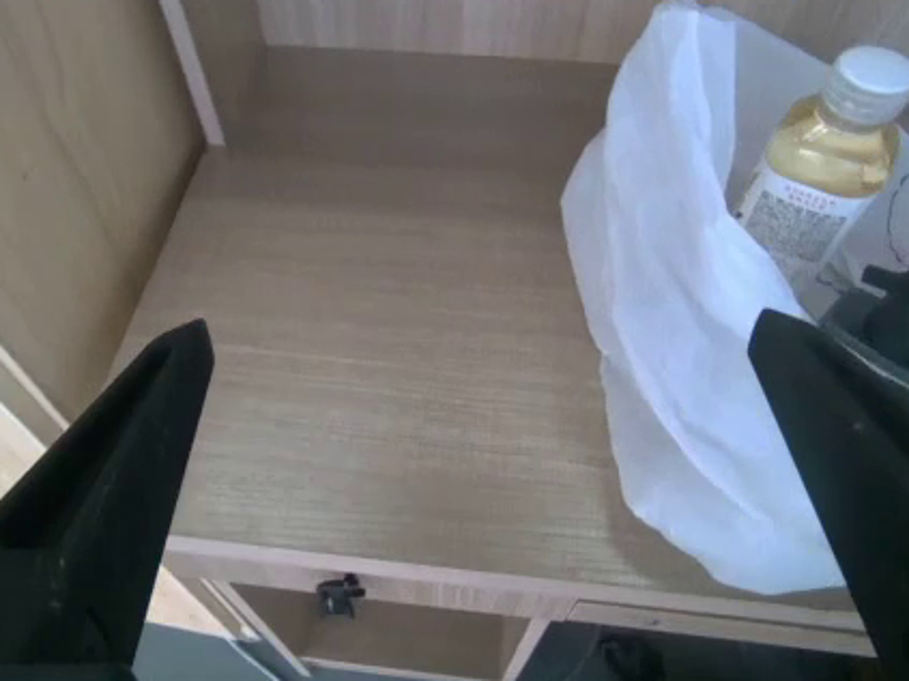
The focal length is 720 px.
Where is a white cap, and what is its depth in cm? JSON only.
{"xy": [873, 78], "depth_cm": 34.2}
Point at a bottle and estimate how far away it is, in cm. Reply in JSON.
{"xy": [826, 166], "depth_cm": 36.9}
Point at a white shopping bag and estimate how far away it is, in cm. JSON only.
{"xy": [677, 278], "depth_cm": 37.3}
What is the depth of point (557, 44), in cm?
62.3
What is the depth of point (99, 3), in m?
0.440
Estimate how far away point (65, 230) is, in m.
0.449
